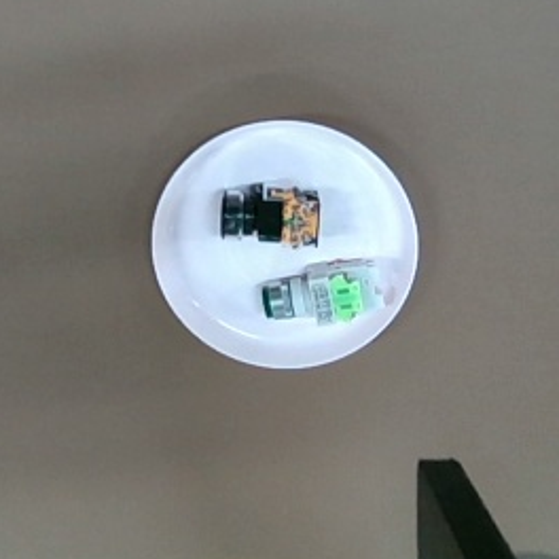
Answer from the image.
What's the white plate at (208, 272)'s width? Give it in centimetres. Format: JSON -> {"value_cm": 18.3}
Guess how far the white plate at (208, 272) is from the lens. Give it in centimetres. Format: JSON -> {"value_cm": 59.0}
